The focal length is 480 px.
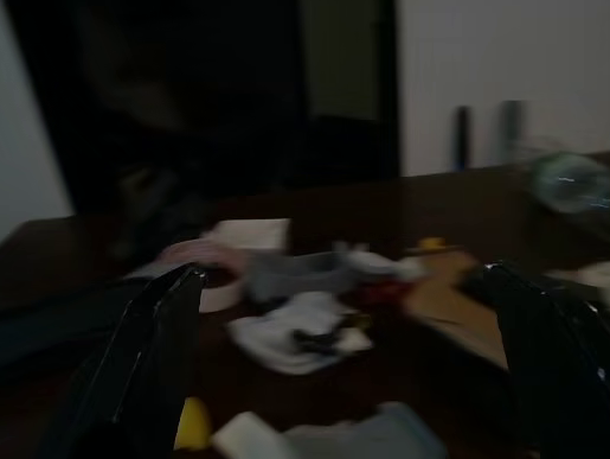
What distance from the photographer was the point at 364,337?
0.368 metres

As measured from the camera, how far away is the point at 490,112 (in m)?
0.834

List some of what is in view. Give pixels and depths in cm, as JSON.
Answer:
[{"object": "white scrap", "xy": [280, 335], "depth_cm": 36.4}]

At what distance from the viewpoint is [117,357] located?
0.073 m

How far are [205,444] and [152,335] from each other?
26.5 cm

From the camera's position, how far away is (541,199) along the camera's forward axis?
0.518 meters

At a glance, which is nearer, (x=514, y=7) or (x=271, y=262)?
(x=271, y=262)

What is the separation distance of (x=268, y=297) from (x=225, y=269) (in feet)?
0.349

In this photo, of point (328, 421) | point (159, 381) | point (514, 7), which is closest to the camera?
point (159, 381)

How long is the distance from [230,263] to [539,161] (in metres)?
0.366

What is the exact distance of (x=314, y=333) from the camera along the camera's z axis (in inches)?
14.30

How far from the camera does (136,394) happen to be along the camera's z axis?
0.069 metres

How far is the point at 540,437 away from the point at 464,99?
0.833 metres

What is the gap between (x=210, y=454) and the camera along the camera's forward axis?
303 mm

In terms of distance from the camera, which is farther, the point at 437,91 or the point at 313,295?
the point at 437,91

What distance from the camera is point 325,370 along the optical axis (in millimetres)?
361

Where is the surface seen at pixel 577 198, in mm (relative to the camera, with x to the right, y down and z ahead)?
(282, -32, 497)

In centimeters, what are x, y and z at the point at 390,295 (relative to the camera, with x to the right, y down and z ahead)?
(7.6, 5.8, 43.0)
